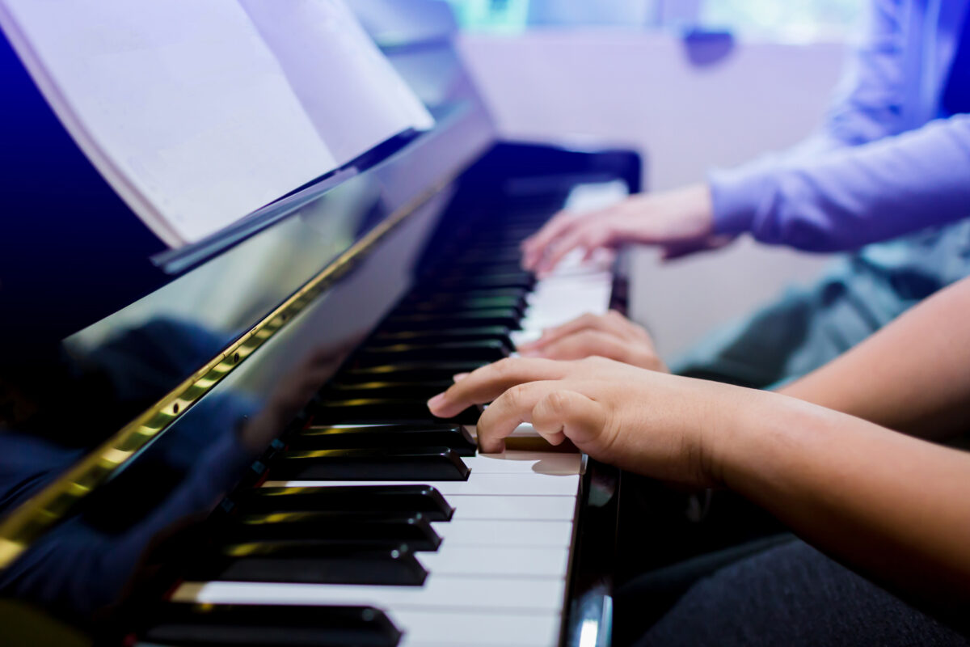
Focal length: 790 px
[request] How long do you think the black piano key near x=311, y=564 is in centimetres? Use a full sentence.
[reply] At its longest, the black piano key near x=311, y=564 measures roughly 9.3 centimeters.
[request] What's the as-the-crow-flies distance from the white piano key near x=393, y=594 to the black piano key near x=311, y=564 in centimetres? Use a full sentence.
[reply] The black piano key near x=311, y=564 lies at a distance from the white piano key near x=393, y=594 of about 3.6 centimeters.
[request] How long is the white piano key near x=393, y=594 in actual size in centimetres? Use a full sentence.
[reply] In the real world, the longest dimension of the white piano key near x=393, y=594 is about 14.7 centimeters.
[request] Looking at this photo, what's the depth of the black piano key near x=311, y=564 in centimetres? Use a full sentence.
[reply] From where the picture was taken, the black piano key near x=311, y=564 is about 31.3 centimeters away.
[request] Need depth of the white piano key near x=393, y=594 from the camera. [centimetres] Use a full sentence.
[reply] Measured from the camera, the white piano key near x=393, y=594 is 30.1 centimeters away.
